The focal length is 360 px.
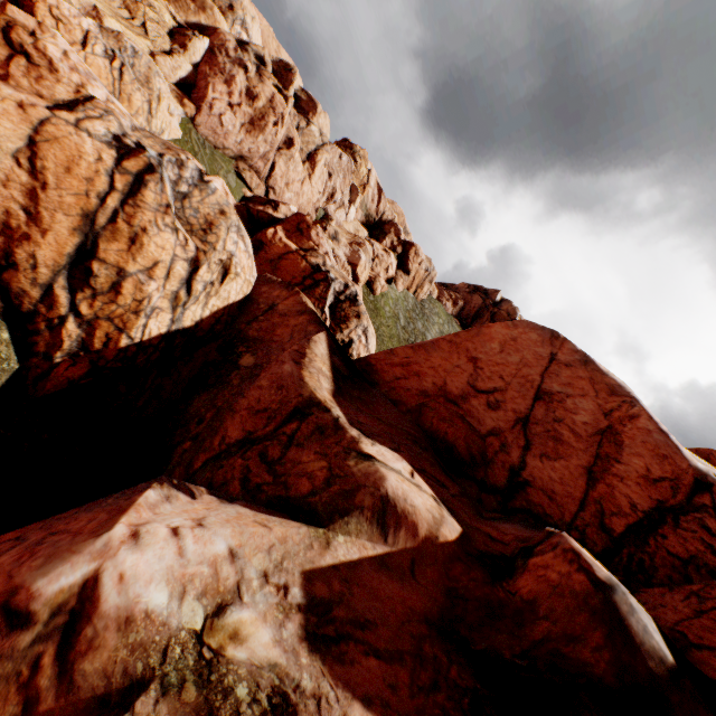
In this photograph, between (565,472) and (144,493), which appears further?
(565,472)

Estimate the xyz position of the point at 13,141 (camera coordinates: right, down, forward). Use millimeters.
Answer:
(-10030, -6311, 10438)

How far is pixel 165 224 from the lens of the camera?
13.1 metres

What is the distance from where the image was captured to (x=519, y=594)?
28.9ft

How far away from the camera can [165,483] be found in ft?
24.0

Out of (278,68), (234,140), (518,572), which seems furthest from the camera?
(278,68)

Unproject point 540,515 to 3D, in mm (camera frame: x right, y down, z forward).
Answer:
(8027, 6898, 15711)

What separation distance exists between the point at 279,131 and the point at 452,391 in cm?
2182

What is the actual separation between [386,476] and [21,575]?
23.7 ft

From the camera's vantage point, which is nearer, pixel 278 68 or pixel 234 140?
pixel 234 140

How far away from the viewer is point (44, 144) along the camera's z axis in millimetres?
10891

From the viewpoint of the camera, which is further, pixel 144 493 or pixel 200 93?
pixel 200 93

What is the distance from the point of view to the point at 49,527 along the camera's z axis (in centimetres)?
625

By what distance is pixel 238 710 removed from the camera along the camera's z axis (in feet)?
15.9

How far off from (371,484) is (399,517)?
1.05 metres

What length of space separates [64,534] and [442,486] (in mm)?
10141

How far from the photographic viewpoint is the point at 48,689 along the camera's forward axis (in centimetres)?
442

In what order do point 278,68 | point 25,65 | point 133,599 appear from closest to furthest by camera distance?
point 133,599 < point 25,65 < point 278,68

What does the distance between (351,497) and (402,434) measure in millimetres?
5548

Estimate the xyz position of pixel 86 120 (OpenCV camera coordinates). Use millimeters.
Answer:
(-8922, -7818, 11773)

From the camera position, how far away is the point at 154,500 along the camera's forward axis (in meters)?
6.66

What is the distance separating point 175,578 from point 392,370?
648 inches

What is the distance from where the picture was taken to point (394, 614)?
7.60m
